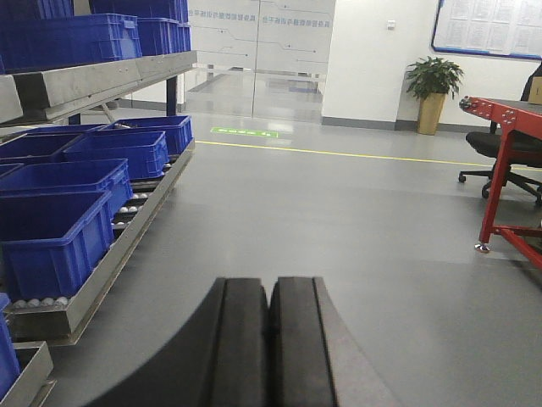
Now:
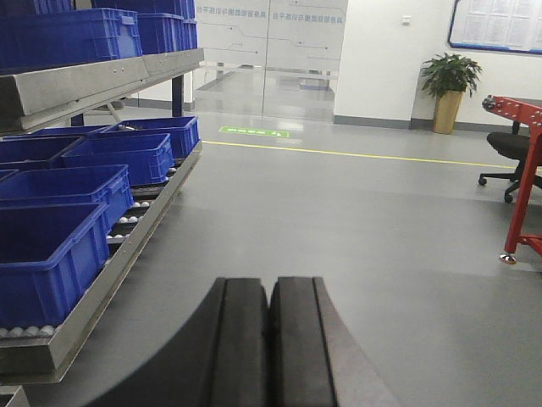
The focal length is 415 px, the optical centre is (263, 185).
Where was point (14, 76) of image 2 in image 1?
[42, 73]
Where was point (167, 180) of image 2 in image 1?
[163, 174]
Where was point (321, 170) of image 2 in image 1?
[309, 168]
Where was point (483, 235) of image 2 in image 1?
[460, 227]
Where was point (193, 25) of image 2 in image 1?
[187, 28]
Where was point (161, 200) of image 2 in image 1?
[158, 192]
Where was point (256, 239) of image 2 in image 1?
[247, 231]
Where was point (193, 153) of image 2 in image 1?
[186, 151]
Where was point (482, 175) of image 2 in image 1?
[462, 173]
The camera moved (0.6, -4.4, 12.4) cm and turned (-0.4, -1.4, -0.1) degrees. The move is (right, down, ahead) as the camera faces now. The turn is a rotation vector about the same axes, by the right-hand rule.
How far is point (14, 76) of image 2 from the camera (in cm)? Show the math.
Same point in image 1: (42, 73)
Lens distortion: small
Without the rotation = (42, 73) rotated by (0.4, 1.4, 0.1) degrees = (55, 71)
Disparity in x = 55 − 14 = 41 px
Pixels from centre = 55 − 263 = -208 px
Depth = (focal length × move right − pixels from centre × move ahead) ÷ disparity = (415 × 0.6 − (-208) × 12.4) ÷ 41 = (249 − (-2579.2)) ÷ 41 = 2828.2 ÷ 41 = 69.0 cm
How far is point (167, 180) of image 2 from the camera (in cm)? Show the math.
Same point in image 1: (163, 174)
Lens distortion: small
Without the rotation = (163, 174) rotated by (0.4, 1.4, 0.1) degrees = (174, 171)
Disparity in y = 171 − 180 = -9 px, too small to triangulate
Estimated depth ≈ 192.8 cm
